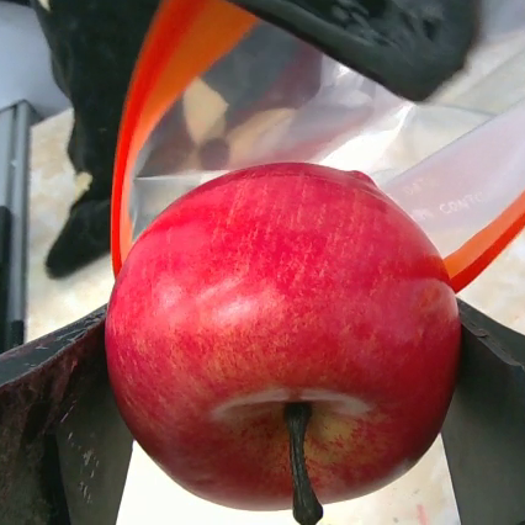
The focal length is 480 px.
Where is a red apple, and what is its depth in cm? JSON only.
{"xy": [284, 287], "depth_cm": 8.2}
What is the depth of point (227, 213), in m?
0.09
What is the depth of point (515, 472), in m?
0.09
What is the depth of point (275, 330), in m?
0.08
